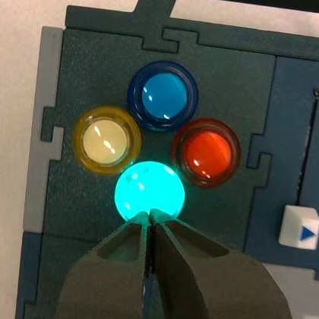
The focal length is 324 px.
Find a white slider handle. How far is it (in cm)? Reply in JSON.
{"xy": [299, 226], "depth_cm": 14.4}
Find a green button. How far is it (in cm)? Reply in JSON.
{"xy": [150, 191], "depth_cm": 14.8}
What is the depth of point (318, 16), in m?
0.234
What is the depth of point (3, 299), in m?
0.258
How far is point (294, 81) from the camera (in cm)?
15.0
